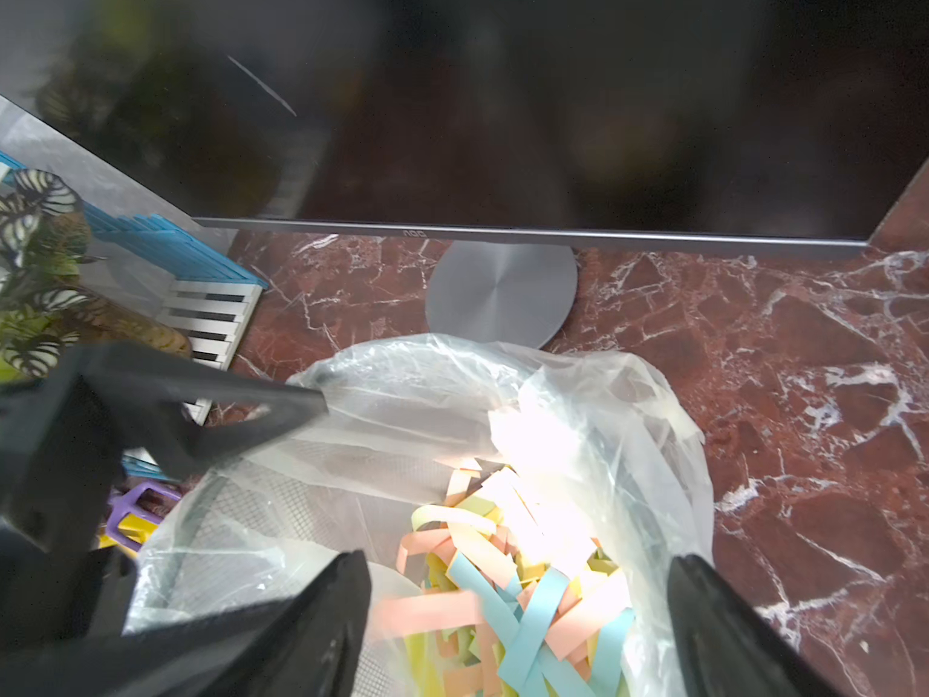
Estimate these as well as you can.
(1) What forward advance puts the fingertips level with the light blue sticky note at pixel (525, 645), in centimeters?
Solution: The light blue sticky note at pixel (525, 645) is 10.6 centimeters ahead.
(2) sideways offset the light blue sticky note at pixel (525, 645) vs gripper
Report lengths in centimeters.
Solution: 0.7 centimeters to the right to line up with the light blue sticky note at pixel (525, 645).
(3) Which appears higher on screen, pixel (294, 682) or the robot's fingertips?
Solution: In the photo, the robot's fingertips appear higher than pixel (294, 682).
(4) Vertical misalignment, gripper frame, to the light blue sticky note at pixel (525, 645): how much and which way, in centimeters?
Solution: Around 22.6 centimeters down, I think.
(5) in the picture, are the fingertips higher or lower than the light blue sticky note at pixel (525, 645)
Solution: In the picture, the fingertips appear higher than the light blue sticky note at pixel (525, 645).
